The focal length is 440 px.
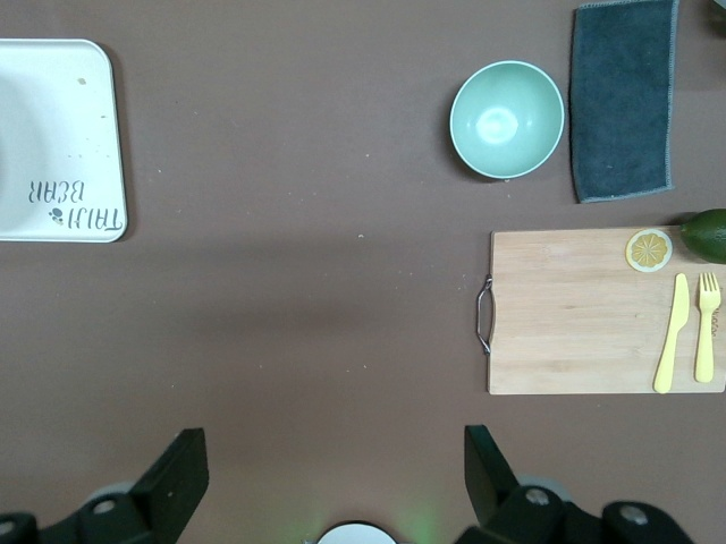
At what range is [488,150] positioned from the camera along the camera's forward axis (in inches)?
22.24

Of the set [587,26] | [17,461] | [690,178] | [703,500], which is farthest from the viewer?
[17,461]

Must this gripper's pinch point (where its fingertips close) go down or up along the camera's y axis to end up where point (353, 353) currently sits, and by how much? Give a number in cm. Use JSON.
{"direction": "down", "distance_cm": 5.7}

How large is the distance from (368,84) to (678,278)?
491 mm

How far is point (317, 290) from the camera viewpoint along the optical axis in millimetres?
629

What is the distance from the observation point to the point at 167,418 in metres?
0.687

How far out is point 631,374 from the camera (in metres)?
0.621

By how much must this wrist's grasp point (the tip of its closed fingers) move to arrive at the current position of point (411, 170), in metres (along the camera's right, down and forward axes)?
(0.072, -0.198, 0.423)

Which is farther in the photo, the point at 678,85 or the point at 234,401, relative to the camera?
the point at 234,401

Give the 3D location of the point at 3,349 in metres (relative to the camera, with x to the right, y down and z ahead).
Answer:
(-0.564, 0.118, 0.678)

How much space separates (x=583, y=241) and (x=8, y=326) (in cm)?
85.6

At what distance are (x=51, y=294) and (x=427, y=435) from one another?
0.606 meters

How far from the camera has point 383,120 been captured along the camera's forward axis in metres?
0.575

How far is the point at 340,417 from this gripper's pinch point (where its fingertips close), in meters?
0.531

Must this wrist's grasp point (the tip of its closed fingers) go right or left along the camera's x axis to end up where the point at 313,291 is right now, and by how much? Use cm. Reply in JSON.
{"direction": "left", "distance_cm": 6.3}

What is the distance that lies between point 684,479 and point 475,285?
44.3 centimetres

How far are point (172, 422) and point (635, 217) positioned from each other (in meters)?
0.743

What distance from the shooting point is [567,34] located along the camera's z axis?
542 mm

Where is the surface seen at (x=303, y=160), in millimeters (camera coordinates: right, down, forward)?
(-84, -153, 592)

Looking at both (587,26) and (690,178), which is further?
(690,178)

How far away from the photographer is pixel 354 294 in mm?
627

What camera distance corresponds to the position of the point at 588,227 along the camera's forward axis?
59.1 centimetres

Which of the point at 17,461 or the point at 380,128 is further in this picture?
the point at 17,461

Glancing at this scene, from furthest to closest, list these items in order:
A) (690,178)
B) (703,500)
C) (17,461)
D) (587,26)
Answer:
(17,461) → (703,500) → (690,178) → (587,26)

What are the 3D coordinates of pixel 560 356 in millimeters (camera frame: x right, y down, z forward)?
(278, 118, 621)

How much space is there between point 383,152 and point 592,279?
332 millimetres

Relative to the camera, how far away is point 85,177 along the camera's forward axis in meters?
0.610
